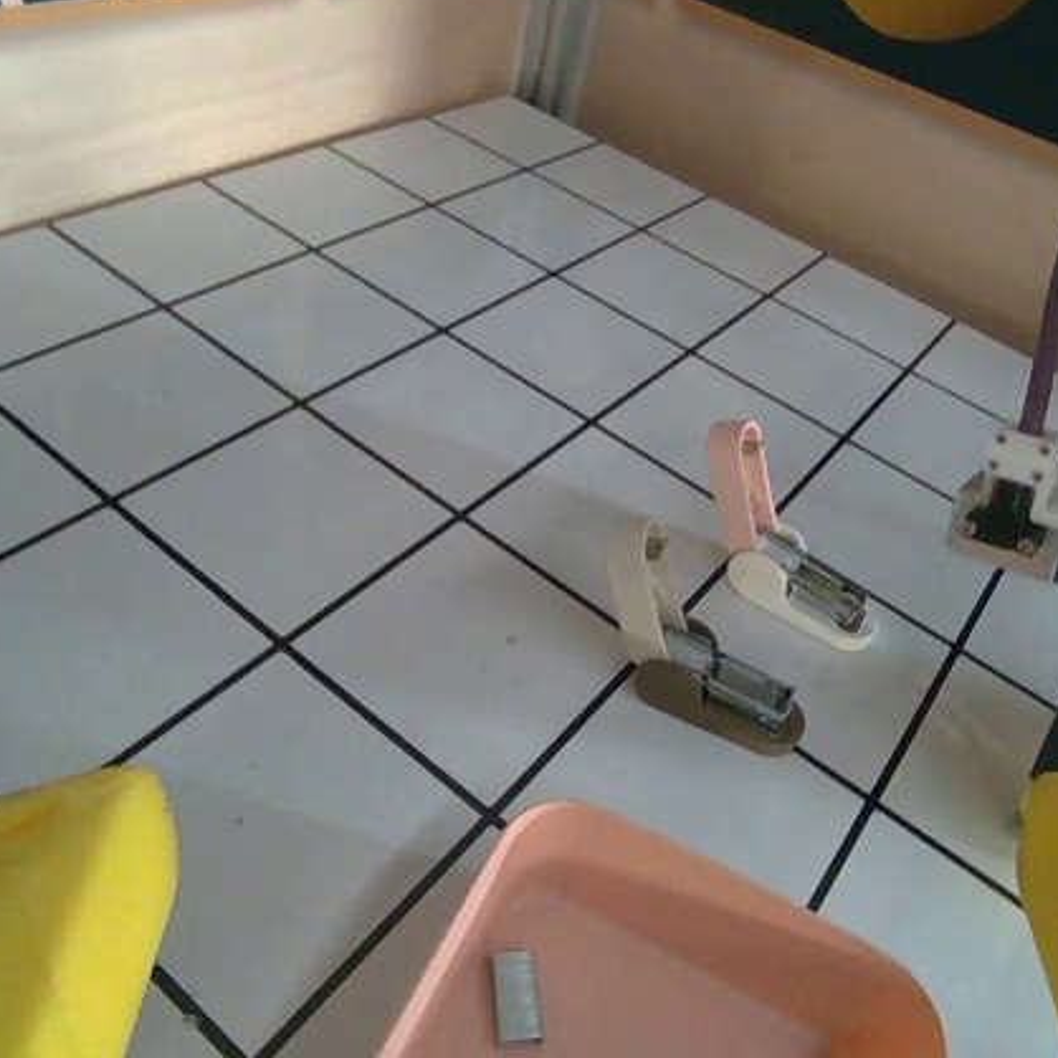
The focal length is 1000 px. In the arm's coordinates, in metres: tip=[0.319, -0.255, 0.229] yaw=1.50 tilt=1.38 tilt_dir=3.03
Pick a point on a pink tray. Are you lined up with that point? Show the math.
Pink tray: pixel (669, 955)
Going straight down, the gripper lands: below the image
Gap right in the image ≈ 0.068 m
Gap up in the image ≈ 0.095 m
Image right, in the arm's axes = (cos(yaw), sin(yaw)) = (cos(1.50), sin(1.50)) = (0.071, 0.997)
Image up, in the arm's axes = (-sin(yaw), cos(yaw)) = (-0.997, 0.071)
Move = gap right * image right + gap up * image up = 0.068 * (0.071, 0.997) + 0.095 * (-0.997, 0.071) = (-0.090, 0.075) m
Target = tip + move = (0.319, -0.255) + (-0.090, 0.075) = (0.229, -0.180) m
Length of the move = sqrt((-0.090)^2 + 0.075^2) = 0.117 m
Lined up (within 0.02 m)? 0.117 >= 0.02, so no
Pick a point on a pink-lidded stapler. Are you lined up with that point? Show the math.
Pink-lidded stapler: pixel (775, 570)
Going straight down, the gripper lands: below the image
Gap right in the image ≈ 0.118 m
Gap up in the image ≈ 0.250 m
Image right, in the arm's axes = (cos(yaw), sin(yaw)) = (cos(1.50), sin(1.50)) = (0.071, 0.997)
Image up, in the arm's axes = (-sin(yaw), cos(yaw)) = (-0.997, 0.071)
Move = gap right * image right + gap up * image up = 0.118 * (0.071, 0.997) + 0.250 * (-0.997, 0.071) = (-0.241, 0.135) m
Target = tip + move = (0.319, -0.255) + (-0.241, 0.135) = (0.078, -0.120) m
Length of the move = sqrt((-0.241)^2 + 0.135^2) = 0.276 m
Lined up (within 0.02 m)? 0.276 >= 0.02, so no
